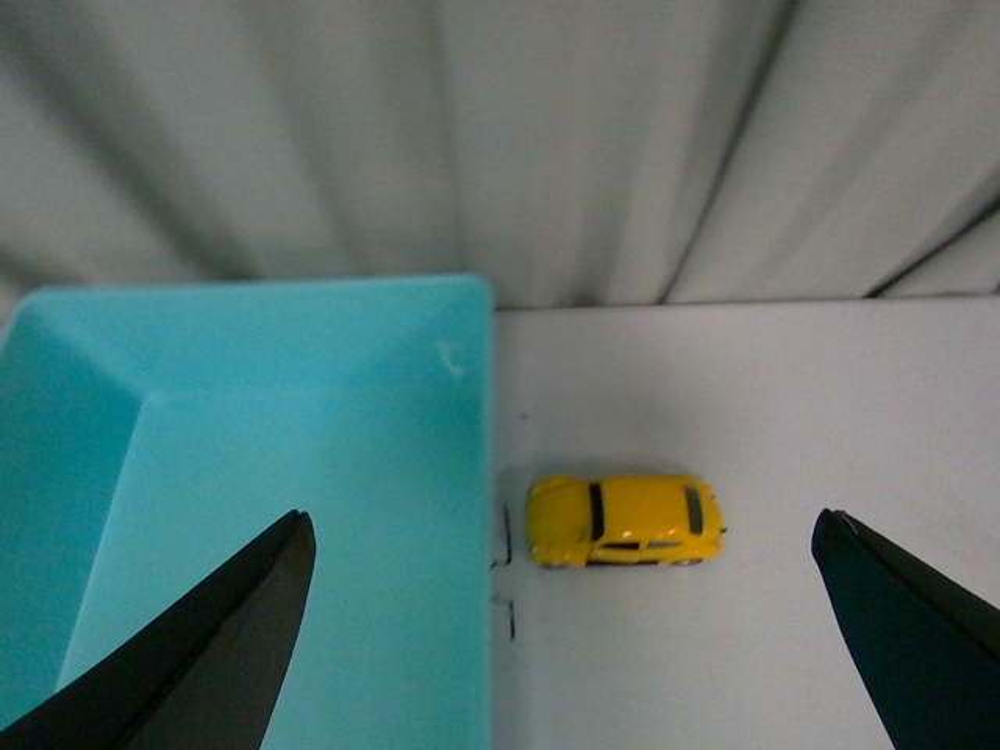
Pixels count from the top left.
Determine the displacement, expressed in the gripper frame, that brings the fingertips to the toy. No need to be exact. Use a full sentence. The arm brings its fingertips to the toy by translating the gripper 5 centimetres right, 14 centimetres down and 16 centimetres forward.
